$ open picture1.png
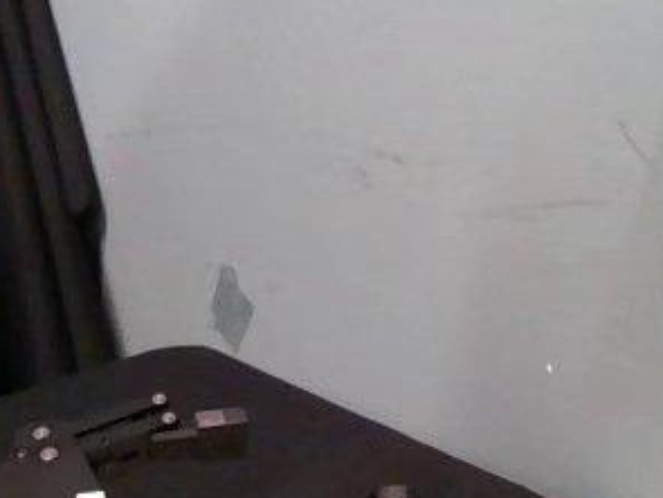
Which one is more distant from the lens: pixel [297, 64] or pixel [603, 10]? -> Pixel [297, 64].
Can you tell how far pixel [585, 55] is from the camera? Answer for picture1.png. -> 423 millimetres.
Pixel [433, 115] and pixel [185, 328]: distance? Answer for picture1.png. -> 405 millimetres.
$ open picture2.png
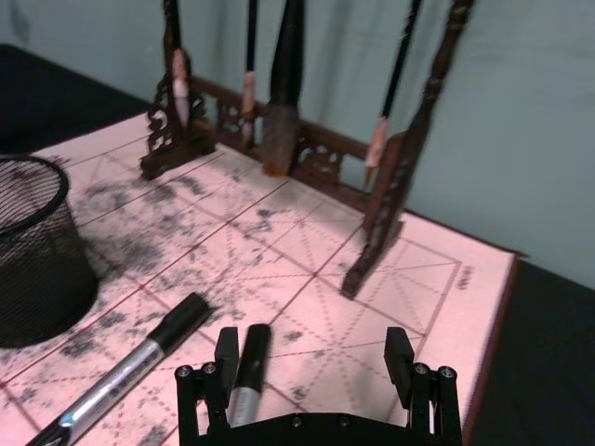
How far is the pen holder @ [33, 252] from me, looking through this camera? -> 209 millimetres.
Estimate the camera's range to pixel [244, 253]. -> 326 millimetres.
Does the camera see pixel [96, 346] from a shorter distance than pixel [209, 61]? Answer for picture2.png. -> Yes.
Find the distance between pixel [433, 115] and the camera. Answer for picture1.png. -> 514 millimetres.
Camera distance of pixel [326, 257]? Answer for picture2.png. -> 332 millimetres.
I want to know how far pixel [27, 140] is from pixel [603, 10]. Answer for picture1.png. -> 636 millimetres.
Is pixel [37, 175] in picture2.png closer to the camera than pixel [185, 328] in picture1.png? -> Yes.
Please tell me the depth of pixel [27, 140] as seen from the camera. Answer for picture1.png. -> 889 millimetres.
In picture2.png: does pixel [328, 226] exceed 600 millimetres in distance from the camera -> No.
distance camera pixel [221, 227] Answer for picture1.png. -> 735 millimetres.
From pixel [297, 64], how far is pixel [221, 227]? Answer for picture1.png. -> 181 millimetres.
